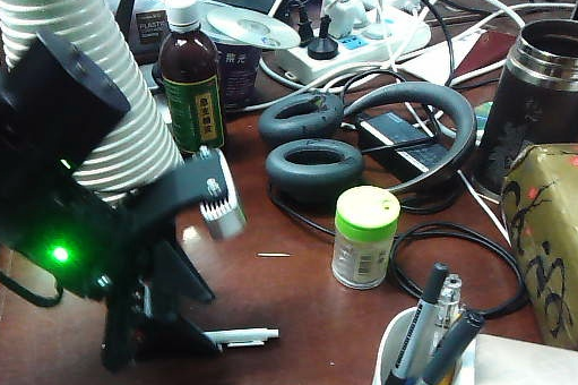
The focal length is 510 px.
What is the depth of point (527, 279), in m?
0.429
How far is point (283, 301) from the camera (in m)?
0.456
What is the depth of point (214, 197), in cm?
29.6
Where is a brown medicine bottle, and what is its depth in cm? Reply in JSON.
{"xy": [188, 54], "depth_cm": 50.8}
